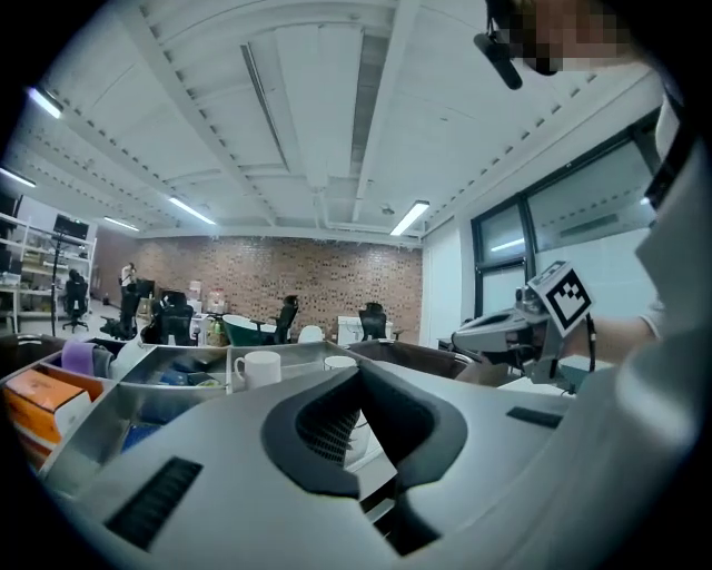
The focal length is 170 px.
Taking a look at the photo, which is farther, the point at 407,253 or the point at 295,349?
the point at 407,253

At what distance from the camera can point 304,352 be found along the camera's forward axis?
539 millimetres

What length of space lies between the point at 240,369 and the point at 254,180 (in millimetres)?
2776

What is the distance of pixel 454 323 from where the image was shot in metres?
2.453

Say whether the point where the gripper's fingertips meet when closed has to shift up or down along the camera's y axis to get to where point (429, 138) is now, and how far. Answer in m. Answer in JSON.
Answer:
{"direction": "up", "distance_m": 1.574}

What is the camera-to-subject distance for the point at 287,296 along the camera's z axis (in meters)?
2.286

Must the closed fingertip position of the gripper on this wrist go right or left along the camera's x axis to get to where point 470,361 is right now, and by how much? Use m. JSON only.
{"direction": "right", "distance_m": 0.359}

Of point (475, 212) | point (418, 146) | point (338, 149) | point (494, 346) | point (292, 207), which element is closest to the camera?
point (494, 346)

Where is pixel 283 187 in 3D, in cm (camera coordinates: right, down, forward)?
(-119.3, -150.9, 233.1)

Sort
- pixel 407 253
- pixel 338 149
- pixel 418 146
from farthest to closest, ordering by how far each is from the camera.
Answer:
pixel 407 253
pixel 418 146
pixel 338 149

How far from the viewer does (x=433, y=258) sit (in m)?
3.263

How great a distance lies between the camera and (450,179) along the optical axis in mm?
1985

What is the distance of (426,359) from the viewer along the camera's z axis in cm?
61.0

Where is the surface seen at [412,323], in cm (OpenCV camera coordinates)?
(117.8, 89.5, 355.9)

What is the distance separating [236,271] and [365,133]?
347.7 cm

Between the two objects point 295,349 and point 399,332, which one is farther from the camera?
point 399,332

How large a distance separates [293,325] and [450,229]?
11.530ft

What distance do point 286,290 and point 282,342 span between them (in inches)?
53.17

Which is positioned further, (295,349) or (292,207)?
(292,207)

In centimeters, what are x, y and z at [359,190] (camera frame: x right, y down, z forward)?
(1.8, -127.8, 217.0)

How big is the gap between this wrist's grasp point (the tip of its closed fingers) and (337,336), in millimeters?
3390

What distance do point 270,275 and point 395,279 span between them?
264.9cm

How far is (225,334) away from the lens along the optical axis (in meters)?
2.790

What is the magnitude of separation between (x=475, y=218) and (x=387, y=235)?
177.1 centimetres

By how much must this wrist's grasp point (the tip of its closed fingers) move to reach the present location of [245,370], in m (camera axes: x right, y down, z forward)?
(-0.257, 0.139, 0.196)

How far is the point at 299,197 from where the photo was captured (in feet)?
8.705

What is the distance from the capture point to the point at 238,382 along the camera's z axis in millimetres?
339
